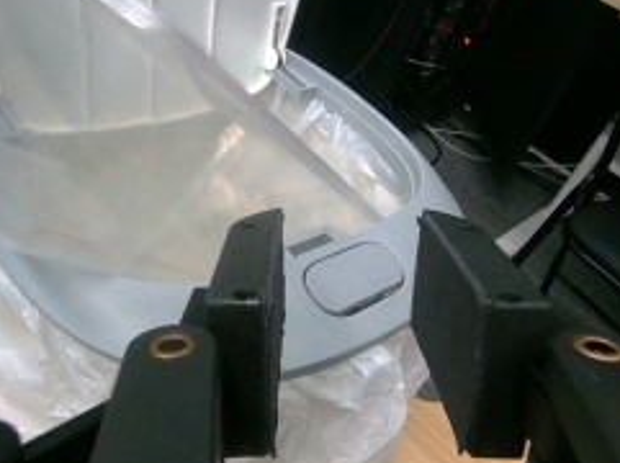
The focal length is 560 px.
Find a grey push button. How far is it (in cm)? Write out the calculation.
Location: (351, 279)
Endpoints: (343, 251), (366, 306)
Size in the image = √((366 - 343)² + (306 - 251)²) = 60 px
Actual size ≈ 2.1 cm
Depth = focal length · actual size / size in the image = 560 · 2.1 / 60 = 19.6 cm
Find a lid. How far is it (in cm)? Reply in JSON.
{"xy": [137, 3], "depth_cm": 23.8}
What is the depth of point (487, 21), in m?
2.031
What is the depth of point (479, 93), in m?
2.087
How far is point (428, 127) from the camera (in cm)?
215.2
